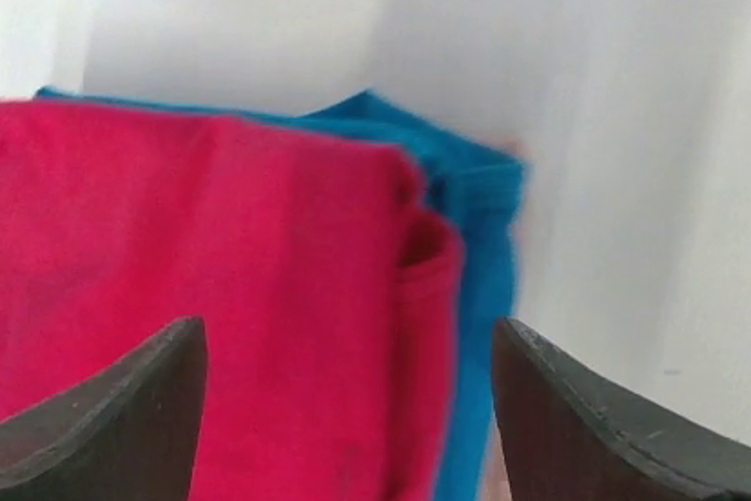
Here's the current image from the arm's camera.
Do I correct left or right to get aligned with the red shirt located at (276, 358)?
left
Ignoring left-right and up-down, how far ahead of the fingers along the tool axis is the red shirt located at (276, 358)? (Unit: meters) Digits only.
0.030
